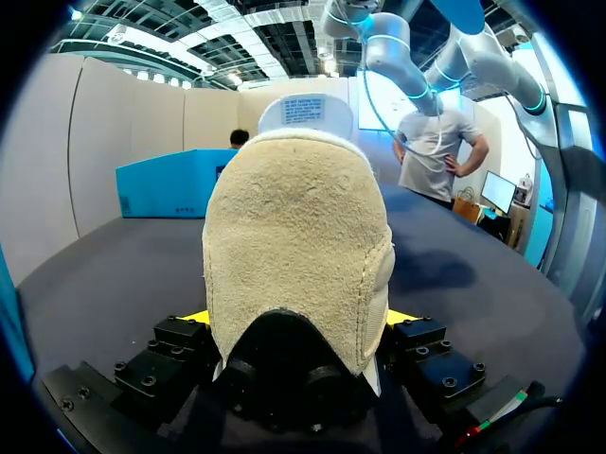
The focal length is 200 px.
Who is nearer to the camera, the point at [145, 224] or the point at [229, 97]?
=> Pretty sure it's the point at [145, 224].
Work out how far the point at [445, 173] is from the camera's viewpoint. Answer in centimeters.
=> The depth is 84.6 cm.
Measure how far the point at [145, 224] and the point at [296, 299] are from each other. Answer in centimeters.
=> They're about 44.0 cm apart.
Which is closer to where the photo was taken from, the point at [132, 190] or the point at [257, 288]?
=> The point at [257, 288] is the nearer one.
